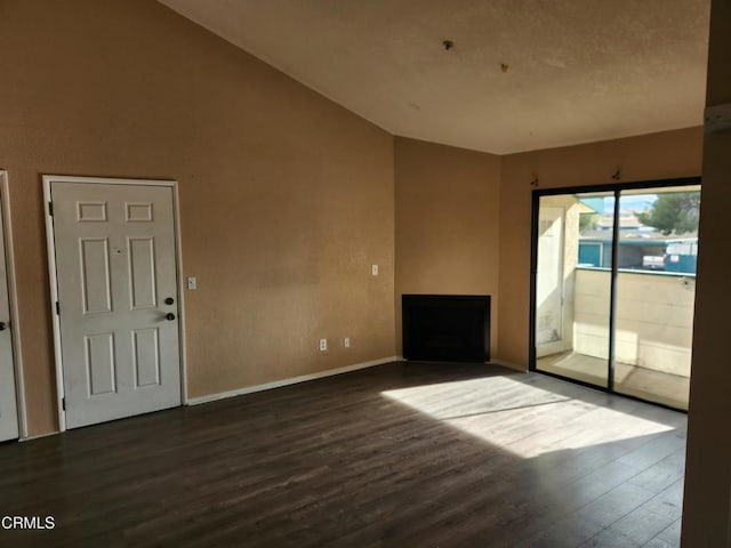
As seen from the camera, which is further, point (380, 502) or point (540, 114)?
point (540, 114)

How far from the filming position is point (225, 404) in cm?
454

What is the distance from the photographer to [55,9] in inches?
146

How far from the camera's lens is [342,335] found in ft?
18.0

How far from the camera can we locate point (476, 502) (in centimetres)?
288

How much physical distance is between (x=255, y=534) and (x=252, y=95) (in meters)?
3.80

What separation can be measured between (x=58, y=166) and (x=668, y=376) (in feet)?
18.3

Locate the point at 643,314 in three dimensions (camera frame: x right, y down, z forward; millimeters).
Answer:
(2663, 388, 4605)

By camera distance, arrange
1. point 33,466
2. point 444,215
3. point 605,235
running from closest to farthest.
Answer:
point 33,466
point 605,235
point 444,215

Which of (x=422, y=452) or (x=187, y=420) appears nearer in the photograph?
(x=422, y=452)

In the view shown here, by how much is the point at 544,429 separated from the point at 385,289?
2.49 metres

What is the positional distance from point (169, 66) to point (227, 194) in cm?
119

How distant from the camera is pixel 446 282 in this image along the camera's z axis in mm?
5828

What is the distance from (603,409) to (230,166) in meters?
4.11

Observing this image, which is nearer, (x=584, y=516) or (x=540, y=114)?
(x=584, y=516)

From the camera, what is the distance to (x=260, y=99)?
472 cm

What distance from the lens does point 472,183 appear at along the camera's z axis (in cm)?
574

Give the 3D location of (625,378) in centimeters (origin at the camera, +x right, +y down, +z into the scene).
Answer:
(256, 103, 475)

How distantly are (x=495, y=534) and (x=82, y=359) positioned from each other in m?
3.42

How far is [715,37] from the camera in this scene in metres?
1.77

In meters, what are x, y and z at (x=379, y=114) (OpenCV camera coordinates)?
(0.16, -1.74, 5.26)

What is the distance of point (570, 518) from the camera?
107 inches

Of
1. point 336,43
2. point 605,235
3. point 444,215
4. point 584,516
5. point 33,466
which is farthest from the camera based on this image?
point 444,215
